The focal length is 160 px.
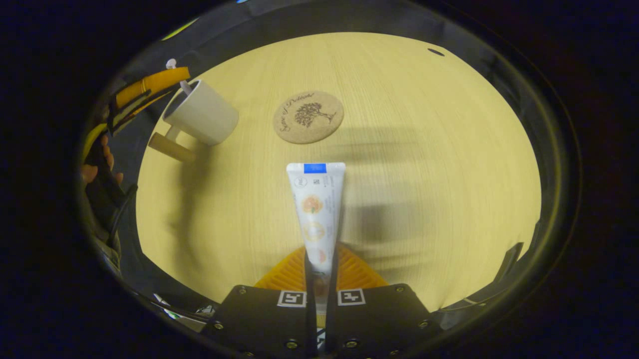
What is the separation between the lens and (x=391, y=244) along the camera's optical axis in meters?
0.137

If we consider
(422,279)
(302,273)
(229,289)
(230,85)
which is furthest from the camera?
(230,85)

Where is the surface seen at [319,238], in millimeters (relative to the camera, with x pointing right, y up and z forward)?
(-1, -48, 119)

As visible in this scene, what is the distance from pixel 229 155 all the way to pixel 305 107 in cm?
13.1

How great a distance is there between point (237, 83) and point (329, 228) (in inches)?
14.58

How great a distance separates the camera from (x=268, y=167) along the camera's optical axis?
0.182m

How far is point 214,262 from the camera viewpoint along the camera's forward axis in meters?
0.169

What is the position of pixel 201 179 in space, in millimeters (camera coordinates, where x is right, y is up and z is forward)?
(-189, 8, 203)

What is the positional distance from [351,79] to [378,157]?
0.514ft

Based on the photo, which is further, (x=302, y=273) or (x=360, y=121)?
(x=360, y=121)

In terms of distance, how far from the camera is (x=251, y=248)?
0.164m

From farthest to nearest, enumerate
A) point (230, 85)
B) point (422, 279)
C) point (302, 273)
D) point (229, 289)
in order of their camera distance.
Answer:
point (230, 85)
point (229, 289)
point (422, 279)
point (302, 273)

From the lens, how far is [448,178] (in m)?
0.138

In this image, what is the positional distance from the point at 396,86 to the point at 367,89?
5.0cm

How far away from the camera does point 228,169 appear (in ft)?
0.638

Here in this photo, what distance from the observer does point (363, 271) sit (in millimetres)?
96

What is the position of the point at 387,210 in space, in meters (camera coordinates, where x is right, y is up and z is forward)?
(0.066, -0.030, 0.146)

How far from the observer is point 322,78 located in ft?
0.671

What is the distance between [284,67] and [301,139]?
22.0 cm

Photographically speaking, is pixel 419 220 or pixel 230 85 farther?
pixel 230 85

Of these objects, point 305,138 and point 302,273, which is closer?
point 302,273

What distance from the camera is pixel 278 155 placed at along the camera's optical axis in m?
0.183

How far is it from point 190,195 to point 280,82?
0.267 metres
